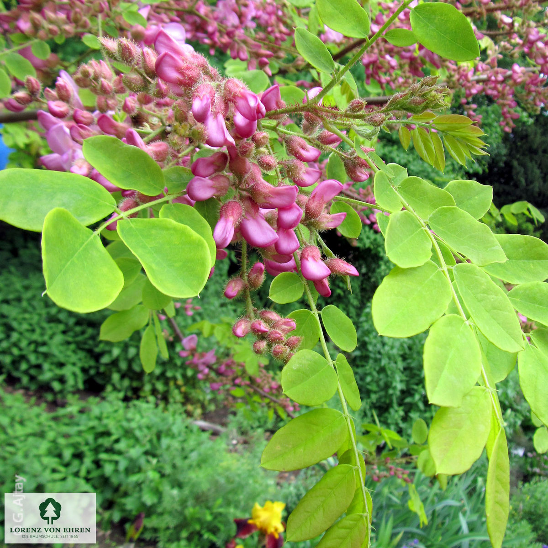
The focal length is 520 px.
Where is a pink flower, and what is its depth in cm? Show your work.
Position in the image: (227, 223)
Edges: (218, 247), (235, 201)
Apparent span = sqrt((235 - 218)^2 + (247 - 201)^2) = 49 px
True span: about 2.0 cm
Distance = focal length * true span / apparent span = 520 * 2.0 / 49 = 21.2 cm
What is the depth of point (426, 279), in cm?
19.6
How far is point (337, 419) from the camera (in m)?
0.218
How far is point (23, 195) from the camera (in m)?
0.182
